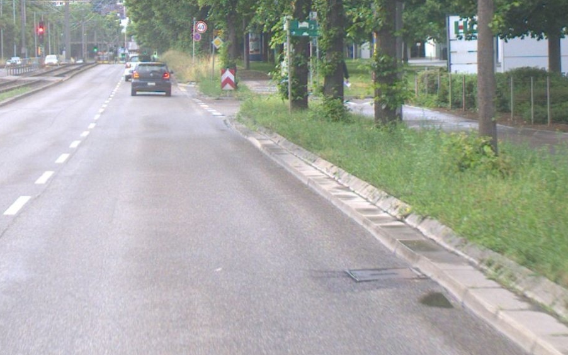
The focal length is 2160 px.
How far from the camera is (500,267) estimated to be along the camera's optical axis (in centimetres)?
1470

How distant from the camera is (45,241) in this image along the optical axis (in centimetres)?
1856

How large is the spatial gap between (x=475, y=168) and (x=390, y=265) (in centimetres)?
784

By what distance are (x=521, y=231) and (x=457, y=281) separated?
4.67 ft

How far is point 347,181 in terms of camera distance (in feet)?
85.8

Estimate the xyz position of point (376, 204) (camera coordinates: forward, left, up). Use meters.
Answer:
(21.96, -0.94, -0.27)

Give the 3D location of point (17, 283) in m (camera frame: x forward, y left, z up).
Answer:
(15.01, 1.86, -0.73)

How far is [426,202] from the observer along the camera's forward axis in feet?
66.9

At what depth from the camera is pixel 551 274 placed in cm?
1345

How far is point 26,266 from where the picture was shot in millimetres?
16122

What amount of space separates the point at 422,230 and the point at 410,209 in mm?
2205

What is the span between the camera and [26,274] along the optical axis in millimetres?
15501

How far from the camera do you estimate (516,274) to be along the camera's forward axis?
14.3 m

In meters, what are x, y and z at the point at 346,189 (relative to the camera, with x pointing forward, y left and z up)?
(24.31, -0.70, -0.14)

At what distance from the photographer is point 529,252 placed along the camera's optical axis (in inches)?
550
